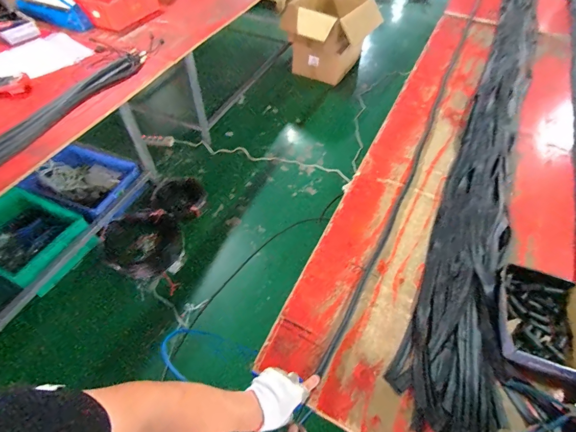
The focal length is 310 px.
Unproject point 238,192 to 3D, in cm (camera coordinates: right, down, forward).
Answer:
(-31.7, -15.3, 201.6)

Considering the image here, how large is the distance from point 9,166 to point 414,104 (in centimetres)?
162.3

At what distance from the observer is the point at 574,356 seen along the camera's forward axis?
76.2 cm

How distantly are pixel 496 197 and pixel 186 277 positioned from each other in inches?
56.67

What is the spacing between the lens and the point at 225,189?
2022mm

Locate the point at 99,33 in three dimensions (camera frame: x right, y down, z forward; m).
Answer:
(-1.062, -1.027, 1.769)

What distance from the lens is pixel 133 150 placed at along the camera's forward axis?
2.01m

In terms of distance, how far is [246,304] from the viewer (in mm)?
1571

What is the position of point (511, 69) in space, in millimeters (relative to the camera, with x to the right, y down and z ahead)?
(1113, -731, 1561)

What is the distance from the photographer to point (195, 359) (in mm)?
1353

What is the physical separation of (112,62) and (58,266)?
102.3 cm

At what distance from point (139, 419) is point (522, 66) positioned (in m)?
2.06

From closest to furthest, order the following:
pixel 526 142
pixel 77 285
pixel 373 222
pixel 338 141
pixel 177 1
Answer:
pixel 373 222 < pixel 526 142 < pixel 77 285 < pixel 177 1 < pixel 338 141

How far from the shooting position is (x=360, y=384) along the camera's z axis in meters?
0.73

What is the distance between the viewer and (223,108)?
2398mm

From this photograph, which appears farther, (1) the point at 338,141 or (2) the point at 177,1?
(1) the point at 338,141

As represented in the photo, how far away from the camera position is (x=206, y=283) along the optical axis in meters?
1.64

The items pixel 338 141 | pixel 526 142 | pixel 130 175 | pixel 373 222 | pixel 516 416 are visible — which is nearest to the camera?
pixel 516 416

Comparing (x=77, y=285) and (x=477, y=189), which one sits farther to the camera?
(x=77, y=285)

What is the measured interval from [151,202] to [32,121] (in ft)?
2.30

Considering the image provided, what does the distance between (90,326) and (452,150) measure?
178.0 centimetres

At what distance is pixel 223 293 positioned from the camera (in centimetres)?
160.4

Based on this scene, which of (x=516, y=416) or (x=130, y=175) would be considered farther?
(x=130, y=175)
